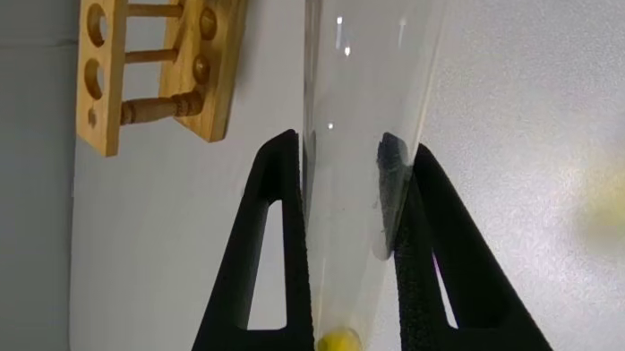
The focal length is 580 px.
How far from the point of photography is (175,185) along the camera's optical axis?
447 millimetres

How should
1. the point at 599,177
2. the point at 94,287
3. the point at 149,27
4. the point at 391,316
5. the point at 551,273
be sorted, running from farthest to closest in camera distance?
the point at 94,287 → the point at 149,27 → the point at 391,316 → the point at 551,273 → the point at 599,177

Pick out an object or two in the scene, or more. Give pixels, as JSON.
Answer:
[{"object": "held tube", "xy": [369, 78]}]

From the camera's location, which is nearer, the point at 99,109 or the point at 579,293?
the point at 579,293

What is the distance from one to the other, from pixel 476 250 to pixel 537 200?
0.16 m

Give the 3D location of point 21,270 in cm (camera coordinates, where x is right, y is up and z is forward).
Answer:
(-30.7, -10.0, 59.8)

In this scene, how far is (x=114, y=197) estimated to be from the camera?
1.727 ft

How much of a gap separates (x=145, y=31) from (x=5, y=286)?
1.104ft

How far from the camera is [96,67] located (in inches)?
12.68

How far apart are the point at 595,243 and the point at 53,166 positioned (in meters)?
0.50

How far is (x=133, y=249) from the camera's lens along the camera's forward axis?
1.693ft

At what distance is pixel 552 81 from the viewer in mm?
230

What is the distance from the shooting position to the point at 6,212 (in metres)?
0.56

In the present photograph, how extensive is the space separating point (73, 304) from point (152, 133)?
30.9 cm

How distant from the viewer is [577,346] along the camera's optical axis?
0.791ft

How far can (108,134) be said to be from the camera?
0.32m

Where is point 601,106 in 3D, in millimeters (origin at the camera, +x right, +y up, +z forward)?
(108, 26, 218)

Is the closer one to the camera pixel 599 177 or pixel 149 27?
pixel 599 177
